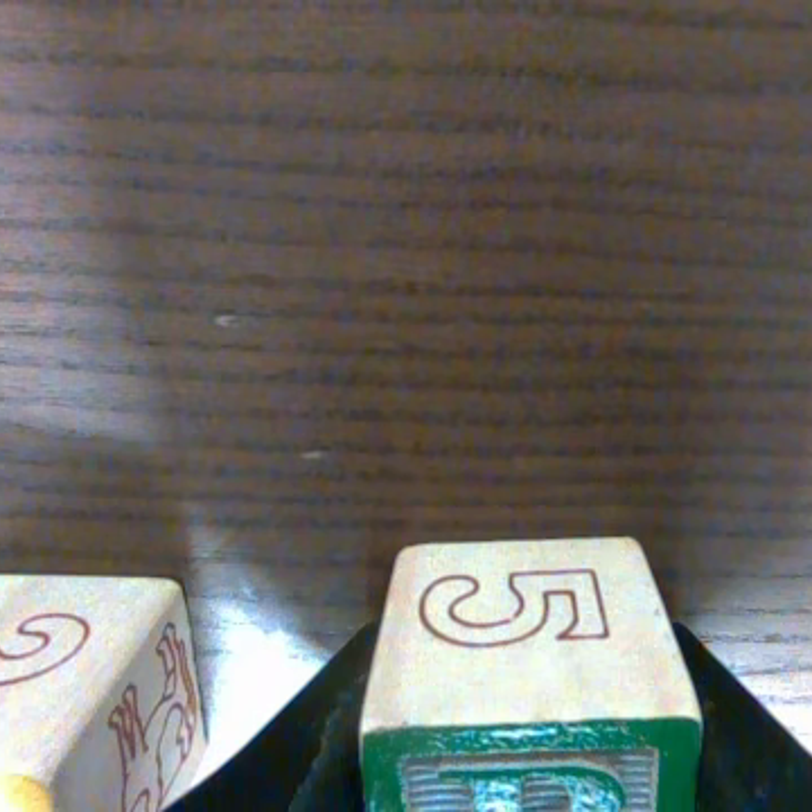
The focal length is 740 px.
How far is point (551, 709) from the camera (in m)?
0.064
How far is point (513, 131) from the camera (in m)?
0.073
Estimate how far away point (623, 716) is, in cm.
6.3
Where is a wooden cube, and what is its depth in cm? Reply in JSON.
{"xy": [533, 709], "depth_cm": 6.4}
